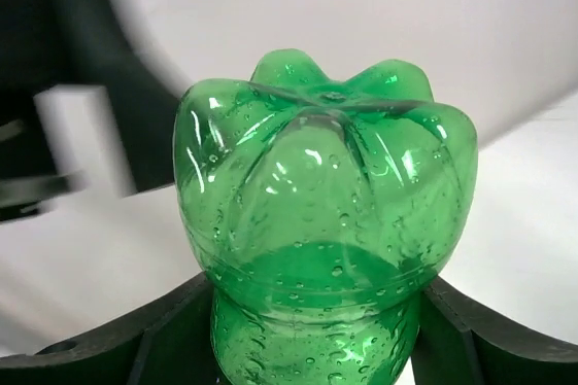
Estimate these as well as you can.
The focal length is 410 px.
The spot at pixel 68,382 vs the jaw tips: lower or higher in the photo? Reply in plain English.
The spot at pixel 68,382 is lower in the photo.
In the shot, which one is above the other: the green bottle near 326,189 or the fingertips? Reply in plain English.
The green bottle near 326,189 appears above the fingertips in the shot.
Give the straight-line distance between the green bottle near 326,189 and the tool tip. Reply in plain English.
Straight-line range from the fingertips to the green bottle near 326,189: 6.8cm.
